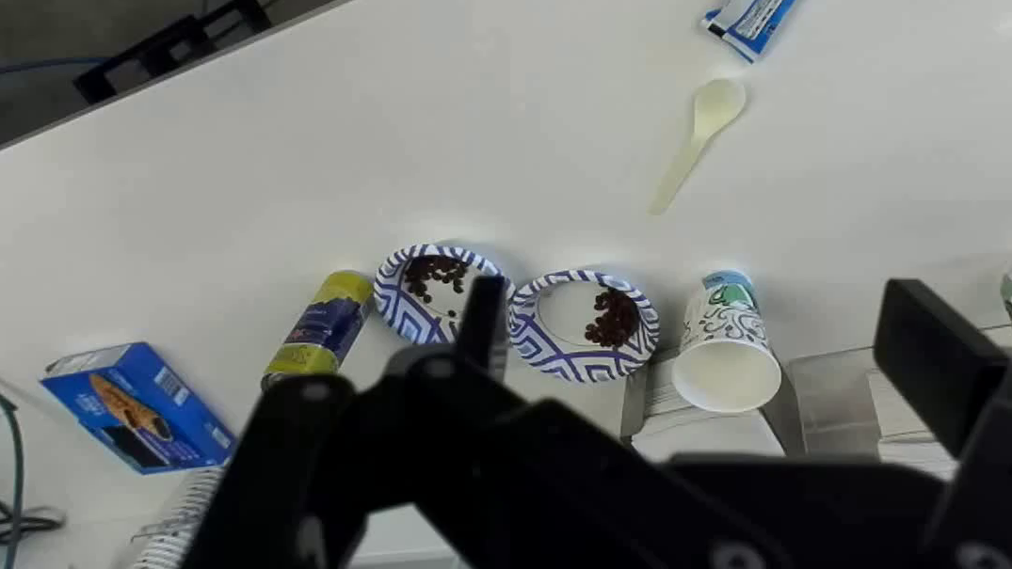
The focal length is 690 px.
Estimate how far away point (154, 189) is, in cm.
70.5
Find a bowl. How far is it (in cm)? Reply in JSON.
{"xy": [553, 313], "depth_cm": 71.2}
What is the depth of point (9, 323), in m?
0.886
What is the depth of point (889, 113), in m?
0.531
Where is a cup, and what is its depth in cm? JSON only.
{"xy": [725, 368], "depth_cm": 59.4}
